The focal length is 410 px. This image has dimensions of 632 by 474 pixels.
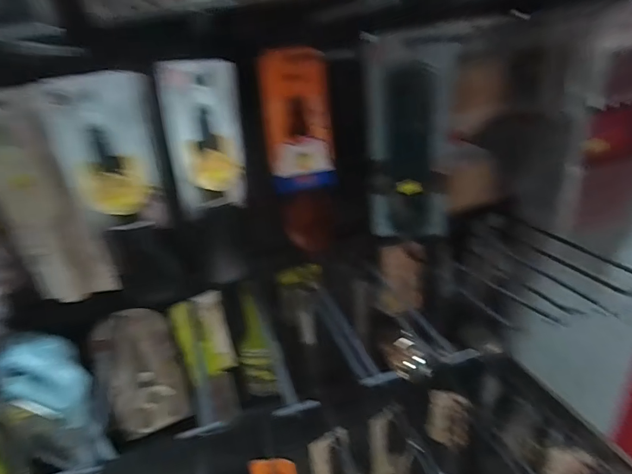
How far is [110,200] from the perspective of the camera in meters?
0.391

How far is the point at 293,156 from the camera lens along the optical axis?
0.532m

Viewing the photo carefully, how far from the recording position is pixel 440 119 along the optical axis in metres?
0.527

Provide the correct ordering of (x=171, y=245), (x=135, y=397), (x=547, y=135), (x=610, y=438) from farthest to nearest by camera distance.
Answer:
(x=610, y=438), (x=135, y=397), (x=547, y=135), (x=171, y=245)

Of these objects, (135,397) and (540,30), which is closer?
(540,30)

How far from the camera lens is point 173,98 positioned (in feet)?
1.269

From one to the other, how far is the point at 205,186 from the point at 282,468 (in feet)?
1.858

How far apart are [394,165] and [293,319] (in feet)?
1.147

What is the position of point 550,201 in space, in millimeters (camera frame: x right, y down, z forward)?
(333, -51, 606)

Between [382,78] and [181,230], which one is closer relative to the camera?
[181,230]

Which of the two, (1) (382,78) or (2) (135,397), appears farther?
(2) (135,397)

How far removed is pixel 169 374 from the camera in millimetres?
709

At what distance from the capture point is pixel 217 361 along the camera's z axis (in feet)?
2.249

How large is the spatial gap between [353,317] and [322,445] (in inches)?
10.67

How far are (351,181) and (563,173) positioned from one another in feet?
0.890

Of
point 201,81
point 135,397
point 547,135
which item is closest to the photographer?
point 201,81

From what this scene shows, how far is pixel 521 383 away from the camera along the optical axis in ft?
2.755

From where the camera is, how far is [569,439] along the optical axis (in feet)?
2.473

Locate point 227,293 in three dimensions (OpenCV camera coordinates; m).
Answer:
(-0.151, 0.095, 0.675)

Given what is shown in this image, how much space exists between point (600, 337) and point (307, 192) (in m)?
0.531

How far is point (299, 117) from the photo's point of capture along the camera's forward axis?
1.718 feet

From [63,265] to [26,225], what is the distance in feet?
0.202

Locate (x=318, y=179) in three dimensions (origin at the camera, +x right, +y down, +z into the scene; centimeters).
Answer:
(0.2, -8.0, 57.0)
